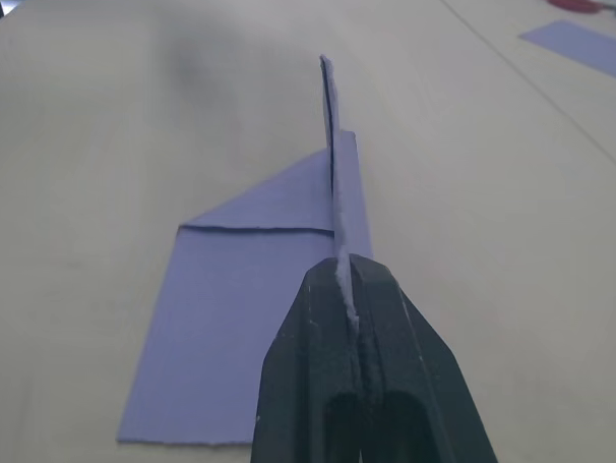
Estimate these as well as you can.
<question>Let me know the depth of the point at [206, 182]. Use cm.</question>
<answer>17.9cm.</answer>
<question>Which is closest to the camera between the point at [316, 312] and the point at [280, 225]?</question>
<answer>The point at [316, 312] is nearer the lens.</answer>
<question>What's the distance to the point at [305, 217] from the camera position in cm?</question>
<answer>That's 16.0cm.</answer>
<question>the point at [306, 228] vs the point at [328, 291], which is further away</question>
<answer>The point at [306, 228] is further away.</answer>
<question>The point at [209, 189] — depth in cm?</question>
<answer>I'd say 17.5cm.</answer>
